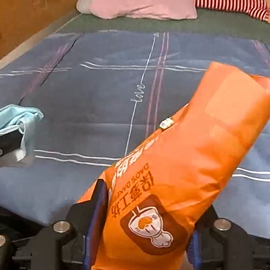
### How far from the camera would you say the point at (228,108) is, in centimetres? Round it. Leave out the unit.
7

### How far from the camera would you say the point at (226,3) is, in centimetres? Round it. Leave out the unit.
91

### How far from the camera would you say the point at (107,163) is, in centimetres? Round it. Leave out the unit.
37

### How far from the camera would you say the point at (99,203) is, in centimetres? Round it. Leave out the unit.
9

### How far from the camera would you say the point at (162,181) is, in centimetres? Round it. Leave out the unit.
8

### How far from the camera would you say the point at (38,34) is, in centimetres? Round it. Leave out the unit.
84

